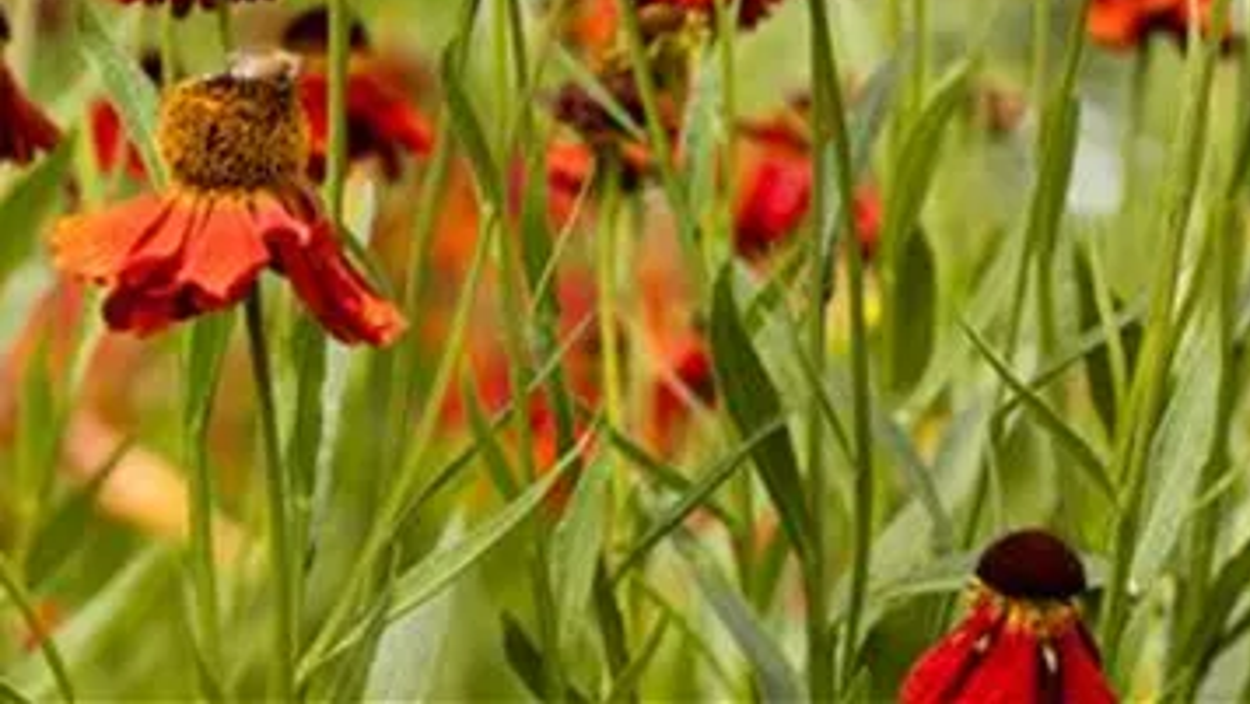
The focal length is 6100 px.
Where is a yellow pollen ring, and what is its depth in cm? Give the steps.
Position in the image: (232, 134)
Edges: (159, 134), (306, 131)
Apparent size = sqrt((306 - 159)^2 + (134 - 131)^2) = 147 px
Real size: about 2.0 cm
Distance = focal length * real size / apparent size = 6100 * 2.0 / 147 = 83.0 cm
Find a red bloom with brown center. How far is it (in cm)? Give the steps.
Position in the image: (225, 218)
Edges: (61, 218), (400, 313)
Apparent size = sqrt((400 - 61)^2 + (313 - 218)^2) = 352 px
Real size: about 4.8 cm
Distance = focal length * real size / apparent size = 6100 * 4.8 / 352 = 83.2 cm
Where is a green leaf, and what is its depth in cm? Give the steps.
Position in the image: (758, 411)
Edges: (716, 281), (807, 551)
Apparent size = sqrt((807 - 716)^2 + (551 - 281)^2) = 285 px
Real size: about 4.2 cm
Distance = focal length * real size / apparent size = 6100 * 4.2 / 285 = 89.9 cm
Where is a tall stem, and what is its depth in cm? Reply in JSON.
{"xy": [337, 12], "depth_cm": 88.5}
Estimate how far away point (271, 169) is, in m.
0.836
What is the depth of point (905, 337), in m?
1.030
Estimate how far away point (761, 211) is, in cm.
119.7
